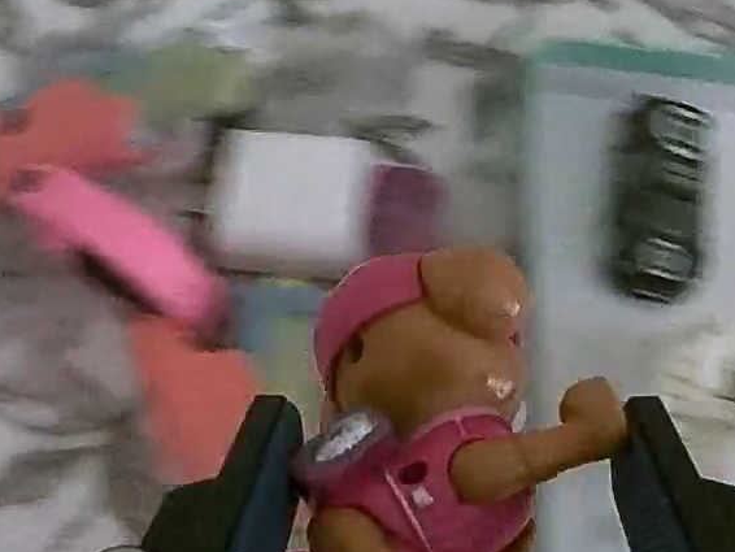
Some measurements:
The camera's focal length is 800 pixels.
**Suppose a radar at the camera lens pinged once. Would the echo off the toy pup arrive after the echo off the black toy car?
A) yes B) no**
B

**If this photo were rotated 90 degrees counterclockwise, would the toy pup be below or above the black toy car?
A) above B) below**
B

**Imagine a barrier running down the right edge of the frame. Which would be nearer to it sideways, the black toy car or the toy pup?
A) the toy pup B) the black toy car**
B

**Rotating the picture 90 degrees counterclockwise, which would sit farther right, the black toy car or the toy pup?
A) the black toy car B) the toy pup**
B

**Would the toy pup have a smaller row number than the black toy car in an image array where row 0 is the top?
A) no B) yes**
A

